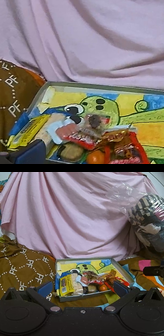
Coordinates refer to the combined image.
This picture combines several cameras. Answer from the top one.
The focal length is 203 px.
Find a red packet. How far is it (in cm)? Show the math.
Pixel: (126, 158)
Edge pixels: (104, 158), (144, 151)
Size in the image = √((144 - 104)² + (158 - 151)²) = 41 px
Actual size ≈ 7.1 cm
Depth = focal length · actual size / size in the image = 203 · 7.1 / 41 = 35.2 cm
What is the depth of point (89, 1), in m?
0.490
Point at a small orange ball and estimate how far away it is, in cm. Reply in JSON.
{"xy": [96, 158], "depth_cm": 34.9}
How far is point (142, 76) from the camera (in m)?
0.529
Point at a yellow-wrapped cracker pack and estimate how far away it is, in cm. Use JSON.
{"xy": [33, 128], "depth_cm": 37.9}
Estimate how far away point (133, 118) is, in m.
0.479
